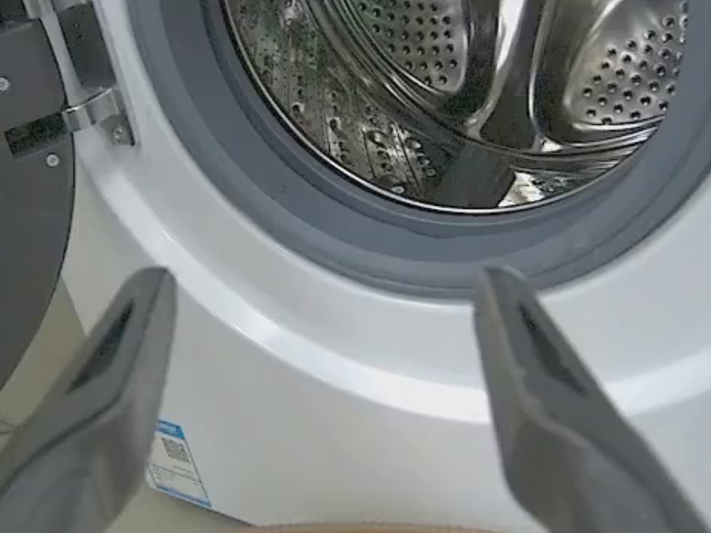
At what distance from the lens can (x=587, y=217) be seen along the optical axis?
39.3 cm

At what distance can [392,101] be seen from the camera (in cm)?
78.6

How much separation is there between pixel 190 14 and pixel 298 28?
0.305m

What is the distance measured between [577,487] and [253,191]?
42.2 cm

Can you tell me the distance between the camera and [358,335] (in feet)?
1.680

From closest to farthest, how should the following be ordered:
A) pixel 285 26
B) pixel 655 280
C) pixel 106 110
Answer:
pixel 655 280
pixel 106 110
pixel 285 26

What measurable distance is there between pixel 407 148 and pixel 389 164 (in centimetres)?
3.2

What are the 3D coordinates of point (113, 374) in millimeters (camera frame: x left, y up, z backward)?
(29, -13, -89)

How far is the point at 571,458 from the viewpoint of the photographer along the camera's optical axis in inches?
3.31

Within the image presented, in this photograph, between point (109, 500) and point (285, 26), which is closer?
point (109, 500)

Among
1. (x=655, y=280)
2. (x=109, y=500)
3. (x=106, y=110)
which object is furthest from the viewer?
(x=106, y=110)

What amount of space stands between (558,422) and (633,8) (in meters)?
0.671

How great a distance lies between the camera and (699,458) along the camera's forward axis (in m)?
0.420

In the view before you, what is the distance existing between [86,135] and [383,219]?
0.210m

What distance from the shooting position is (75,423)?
0.082 metres

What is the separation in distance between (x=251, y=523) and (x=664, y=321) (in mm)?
432

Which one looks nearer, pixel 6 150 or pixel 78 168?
pixel 6 150

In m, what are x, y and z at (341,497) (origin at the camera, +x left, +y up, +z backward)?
(0.012, -0.182, -0.595)

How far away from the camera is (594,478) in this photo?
8.1 centimetres

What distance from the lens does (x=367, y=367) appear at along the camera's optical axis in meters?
0.522

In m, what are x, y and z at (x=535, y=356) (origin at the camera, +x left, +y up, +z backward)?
(-0.023, -0.012, -0.098)

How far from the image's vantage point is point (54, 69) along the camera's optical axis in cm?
44.8
